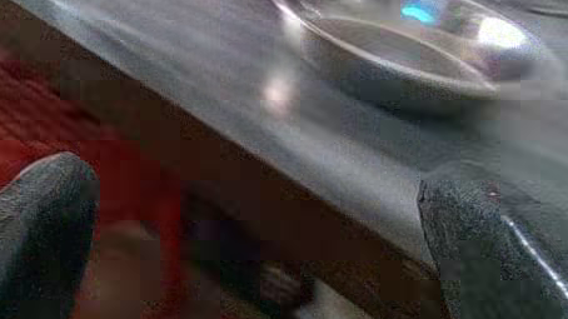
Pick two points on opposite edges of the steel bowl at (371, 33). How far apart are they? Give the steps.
Real size ~ 13.0 cm
Endpoints: (273, 1), (552, 94)
Apparent size = sqrt((552 - 273)**2 + (94 - 1)**2) = 294 px
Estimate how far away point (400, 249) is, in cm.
16.6
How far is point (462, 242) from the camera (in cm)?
8.4
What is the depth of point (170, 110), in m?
0.217
